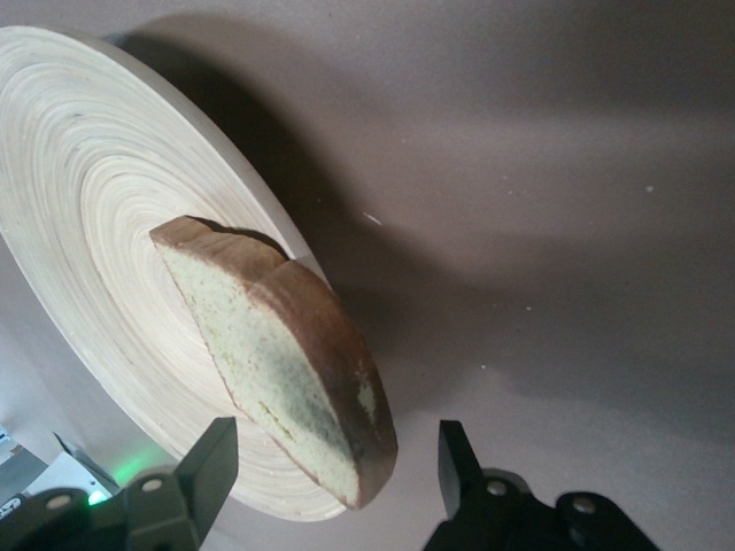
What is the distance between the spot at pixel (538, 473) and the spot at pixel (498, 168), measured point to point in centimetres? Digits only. 14.7
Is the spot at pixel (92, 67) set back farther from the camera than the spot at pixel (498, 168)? yes
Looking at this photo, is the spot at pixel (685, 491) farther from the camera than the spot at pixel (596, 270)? yes
